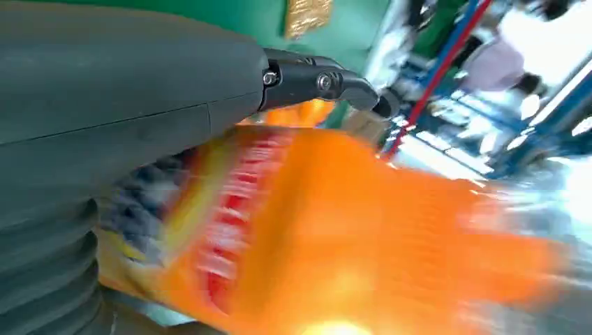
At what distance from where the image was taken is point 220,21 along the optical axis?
1.060 feet

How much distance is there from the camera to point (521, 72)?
196.2cm

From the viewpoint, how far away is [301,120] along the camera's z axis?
56.4 centimetres

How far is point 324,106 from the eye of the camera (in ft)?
1.824
